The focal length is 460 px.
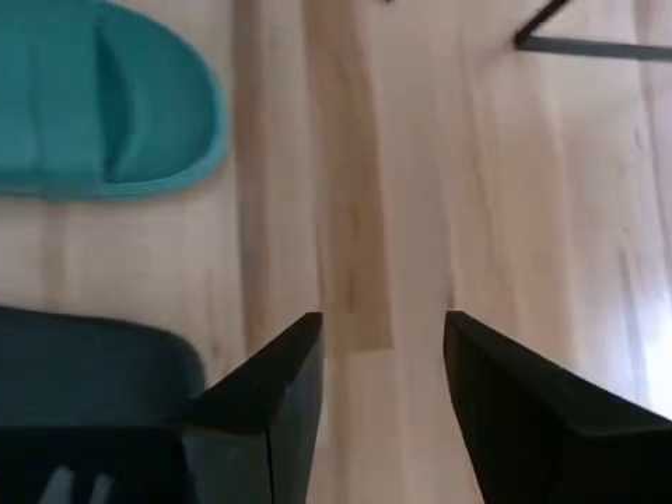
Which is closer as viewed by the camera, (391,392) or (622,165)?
(391,392)

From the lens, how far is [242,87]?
26.8cm

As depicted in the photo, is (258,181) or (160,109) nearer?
(160,109)

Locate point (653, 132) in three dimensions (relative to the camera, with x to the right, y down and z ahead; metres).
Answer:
(0.243, -0.092, 0.337)

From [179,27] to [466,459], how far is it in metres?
0.31

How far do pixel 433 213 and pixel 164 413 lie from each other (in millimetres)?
188

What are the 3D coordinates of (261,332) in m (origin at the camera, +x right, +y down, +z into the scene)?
(-0.041, 0.045, 0.252)

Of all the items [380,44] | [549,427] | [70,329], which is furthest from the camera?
[380,44]

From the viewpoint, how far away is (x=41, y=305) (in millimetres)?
228

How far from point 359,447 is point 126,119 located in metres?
0.21

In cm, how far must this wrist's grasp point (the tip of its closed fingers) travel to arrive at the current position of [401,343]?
16.8

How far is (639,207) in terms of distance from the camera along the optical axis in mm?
326

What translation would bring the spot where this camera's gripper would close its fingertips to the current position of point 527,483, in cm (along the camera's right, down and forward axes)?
(1.6, 1.7, -4.1)

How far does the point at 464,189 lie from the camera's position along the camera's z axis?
0.29m

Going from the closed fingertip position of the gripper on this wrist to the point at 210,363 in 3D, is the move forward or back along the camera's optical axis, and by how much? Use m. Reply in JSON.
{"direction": "forward", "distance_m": 0.135}

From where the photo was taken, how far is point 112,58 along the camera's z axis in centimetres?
22.5

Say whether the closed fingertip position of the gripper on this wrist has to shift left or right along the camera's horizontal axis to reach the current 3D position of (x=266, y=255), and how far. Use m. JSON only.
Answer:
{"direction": "left", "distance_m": 0.052}

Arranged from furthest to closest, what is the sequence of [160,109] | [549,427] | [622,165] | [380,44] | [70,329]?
[622,165] → [380,44] → [160,109] → [70,329] → [549,427]

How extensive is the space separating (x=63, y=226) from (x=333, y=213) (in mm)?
144

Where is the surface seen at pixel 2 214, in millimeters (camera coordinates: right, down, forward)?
(-167, -19, 228)

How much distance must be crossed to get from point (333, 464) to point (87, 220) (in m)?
0.19

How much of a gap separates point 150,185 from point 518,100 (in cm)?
24.7

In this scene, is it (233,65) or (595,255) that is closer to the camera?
(233,65)

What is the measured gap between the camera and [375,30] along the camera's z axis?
293 mm

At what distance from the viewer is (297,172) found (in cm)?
26.9

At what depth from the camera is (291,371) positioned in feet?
0.24

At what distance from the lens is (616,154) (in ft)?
1.07
